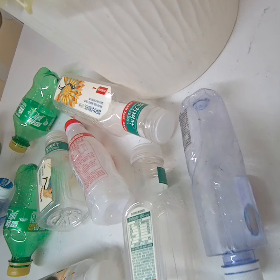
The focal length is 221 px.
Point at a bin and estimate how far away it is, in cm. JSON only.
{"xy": [138, 23], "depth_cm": 20.6}
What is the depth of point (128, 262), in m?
0.220
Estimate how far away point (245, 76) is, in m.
0.266
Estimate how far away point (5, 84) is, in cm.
68.2
